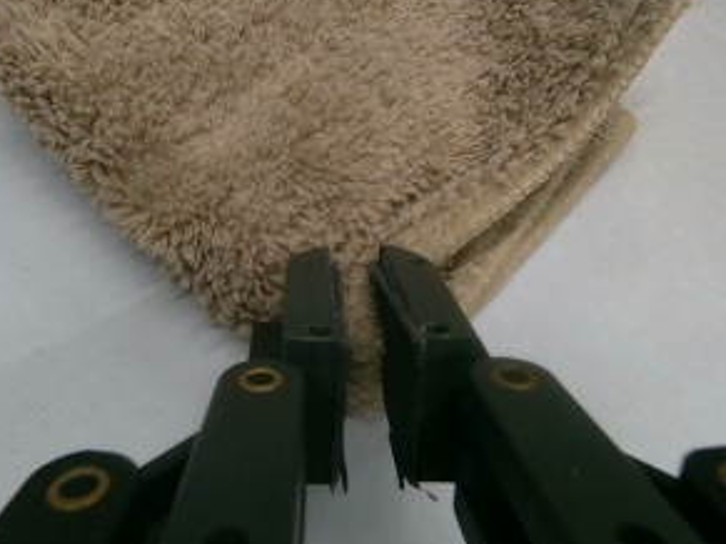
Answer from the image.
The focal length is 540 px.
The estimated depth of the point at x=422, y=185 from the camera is 10.6 cm.
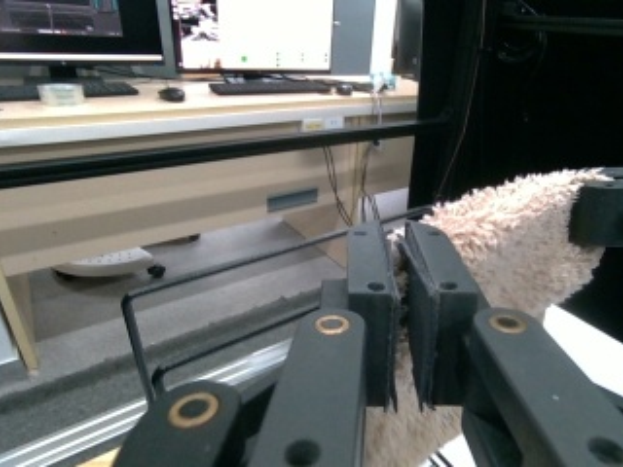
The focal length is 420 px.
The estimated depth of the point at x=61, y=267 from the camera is 165.8 cm.
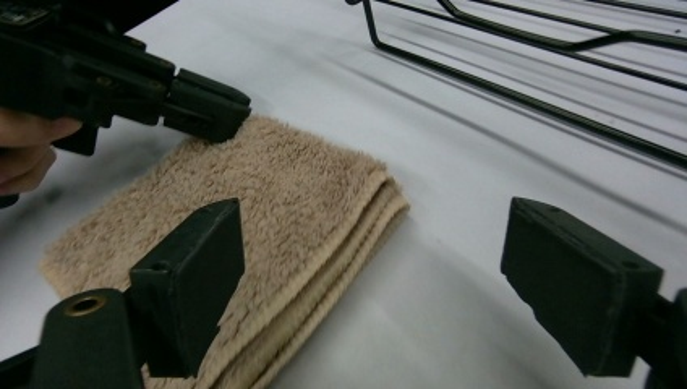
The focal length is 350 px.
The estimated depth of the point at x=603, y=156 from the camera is 14.4 cm.
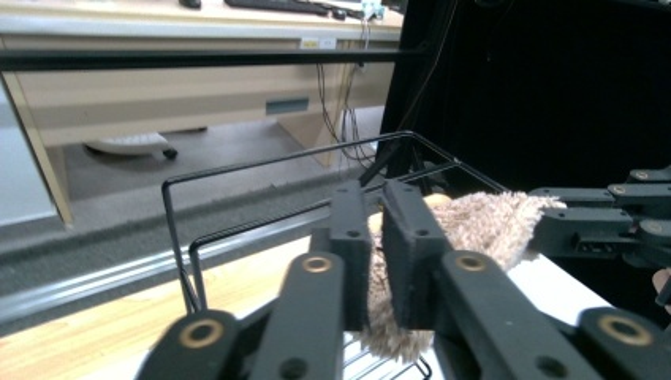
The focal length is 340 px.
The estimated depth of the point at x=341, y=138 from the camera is 181.3 cm.
